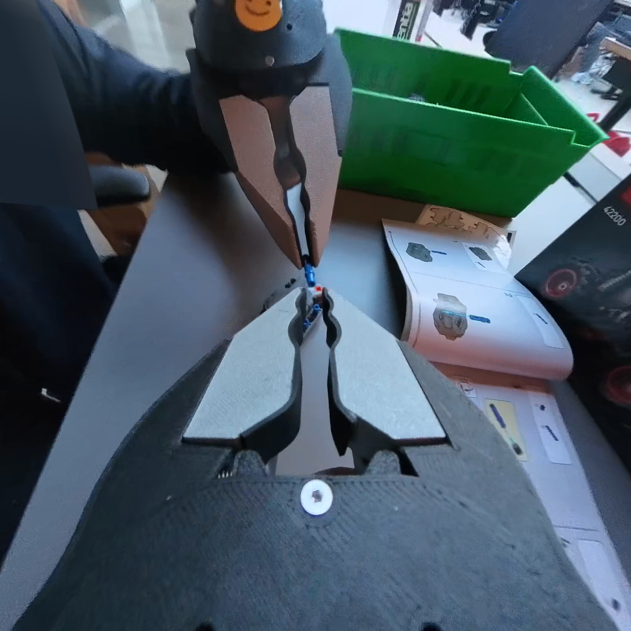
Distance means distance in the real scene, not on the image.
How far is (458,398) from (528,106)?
0.480 metres

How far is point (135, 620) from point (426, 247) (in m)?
0.304

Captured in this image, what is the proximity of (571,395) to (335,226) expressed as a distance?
261mm

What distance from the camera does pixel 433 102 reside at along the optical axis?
0.400 m

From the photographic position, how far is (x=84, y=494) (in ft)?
0.483

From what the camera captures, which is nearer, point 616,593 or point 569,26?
point 616,593

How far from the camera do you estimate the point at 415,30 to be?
1.453ft

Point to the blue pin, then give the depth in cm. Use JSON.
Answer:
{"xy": [309, 272], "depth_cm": 15.5}

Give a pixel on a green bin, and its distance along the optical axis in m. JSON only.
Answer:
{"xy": [461, 143], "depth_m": 0.269}

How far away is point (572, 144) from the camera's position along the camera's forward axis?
25.7 cm

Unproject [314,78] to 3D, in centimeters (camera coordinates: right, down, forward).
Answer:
(-0.1, -13.7, 15.3)

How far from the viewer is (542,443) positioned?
18.8 cm

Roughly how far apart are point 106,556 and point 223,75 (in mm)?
204

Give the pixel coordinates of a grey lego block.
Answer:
(310,319)

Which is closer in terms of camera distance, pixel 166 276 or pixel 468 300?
pixel 468 300

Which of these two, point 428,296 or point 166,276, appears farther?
point 166,276

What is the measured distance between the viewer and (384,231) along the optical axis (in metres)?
0.290

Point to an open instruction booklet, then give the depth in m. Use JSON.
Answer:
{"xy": [478, 307], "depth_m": 0.207}

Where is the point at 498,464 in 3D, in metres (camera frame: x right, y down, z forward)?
(0.041, 0.033, 0.059)

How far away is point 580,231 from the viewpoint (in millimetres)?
205

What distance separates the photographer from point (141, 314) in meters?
0.211

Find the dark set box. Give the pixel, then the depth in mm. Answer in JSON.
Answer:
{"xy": [587, 273], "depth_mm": 202}
